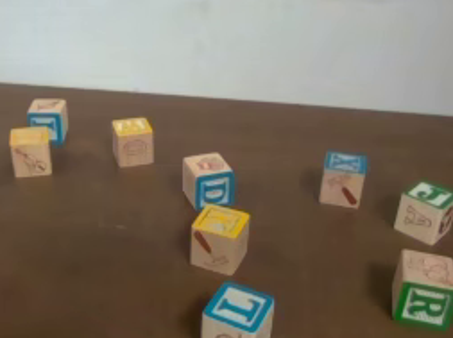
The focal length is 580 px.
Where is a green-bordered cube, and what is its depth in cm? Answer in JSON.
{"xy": [425, 287], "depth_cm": 33.3}
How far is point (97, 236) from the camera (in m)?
0.411
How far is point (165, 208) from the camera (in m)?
0.444
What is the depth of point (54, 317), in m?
0.342
